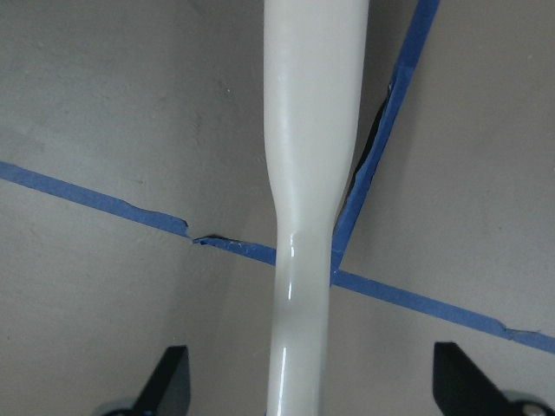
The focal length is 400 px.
Operator: In the wrist-mounted camera's picture, how far above or below the tool's aim does the brush handle appear in inches?
Robot: 4.8 in up.
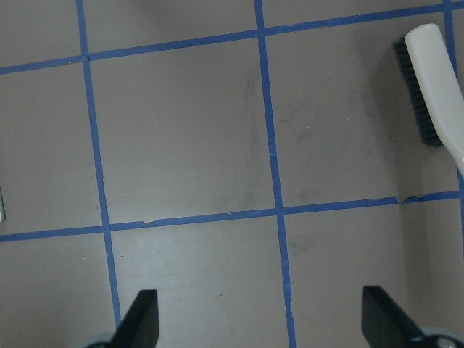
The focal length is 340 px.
Operator: In the wrist-mounted camera's picture, how far above or below the tool's aim does the brush handle at [433, 72] appear in inches?
Robot: 6.0 in up.
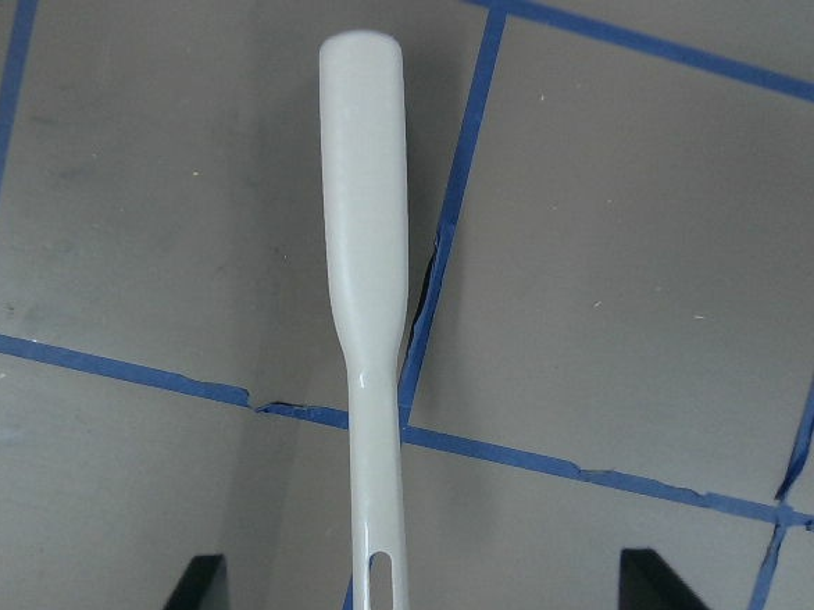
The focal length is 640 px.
Operator: In the wrist-mounted camera's picture, how far above or below the tool's aim does the brush handle appear in inches?
Robot: 6.5 in up.
